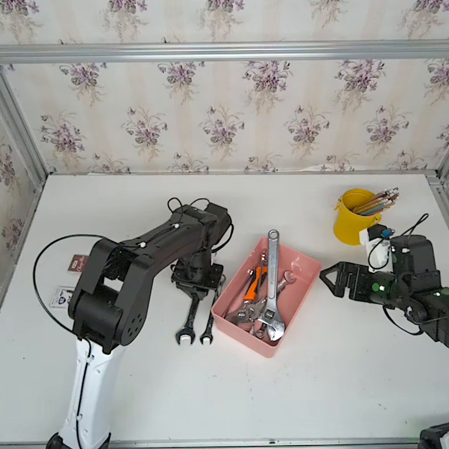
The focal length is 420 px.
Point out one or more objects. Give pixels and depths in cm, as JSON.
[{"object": "colored pencils bunch", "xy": [380, 202], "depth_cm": 96.3}]
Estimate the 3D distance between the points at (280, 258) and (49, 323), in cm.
57.4
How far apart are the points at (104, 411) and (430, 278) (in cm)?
54.6
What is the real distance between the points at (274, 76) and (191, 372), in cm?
72.3
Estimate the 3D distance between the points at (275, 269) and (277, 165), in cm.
40.8
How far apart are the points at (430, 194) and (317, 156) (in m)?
0.331
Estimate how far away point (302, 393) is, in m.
0.845
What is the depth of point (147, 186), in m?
1.286
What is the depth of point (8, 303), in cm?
97.0
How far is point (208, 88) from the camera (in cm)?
106.8
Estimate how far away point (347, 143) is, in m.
1.211
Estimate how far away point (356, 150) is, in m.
1.225
